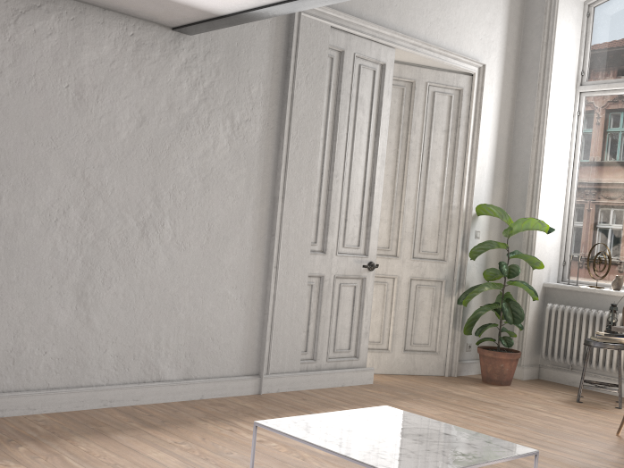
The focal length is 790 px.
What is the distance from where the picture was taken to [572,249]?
7.89 m

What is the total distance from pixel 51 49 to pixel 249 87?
1482 mm

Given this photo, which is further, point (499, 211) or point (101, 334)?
point (499, 211)

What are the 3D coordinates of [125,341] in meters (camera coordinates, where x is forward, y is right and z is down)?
(5.05, -1.20, 0.69)

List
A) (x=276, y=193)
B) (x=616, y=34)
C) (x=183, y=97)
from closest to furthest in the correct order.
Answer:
(x=183, y=97), (x=276, y=193), (x=616, y=34)

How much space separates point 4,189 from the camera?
4.46 meters

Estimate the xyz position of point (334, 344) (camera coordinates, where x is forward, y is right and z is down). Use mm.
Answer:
(6412, 184, 895)

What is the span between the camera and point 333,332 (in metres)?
6.40

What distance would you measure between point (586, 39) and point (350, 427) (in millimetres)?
5856

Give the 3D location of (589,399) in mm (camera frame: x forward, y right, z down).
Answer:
(6874, 2392, 1431)

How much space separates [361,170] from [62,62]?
8.81ft

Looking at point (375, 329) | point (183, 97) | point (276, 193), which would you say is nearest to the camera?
point (183, 97)

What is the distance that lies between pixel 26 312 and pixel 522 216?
490cm

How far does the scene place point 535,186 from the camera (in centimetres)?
765

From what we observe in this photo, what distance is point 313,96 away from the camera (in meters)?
6.04

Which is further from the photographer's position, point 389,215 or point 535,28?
point 535,28

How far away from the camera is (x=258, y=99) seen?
5680mm

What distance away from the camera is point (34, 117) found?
15.0 ft

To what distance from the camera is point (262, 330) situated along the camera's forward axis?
5.83 m

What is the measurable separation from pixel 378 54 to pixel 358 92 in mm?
388

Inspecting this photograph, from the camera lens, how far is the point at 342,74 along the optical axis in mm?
6255

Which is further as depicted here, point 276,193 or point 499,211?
point 499,211

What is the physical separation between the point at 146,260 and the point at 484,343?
3.93 meters
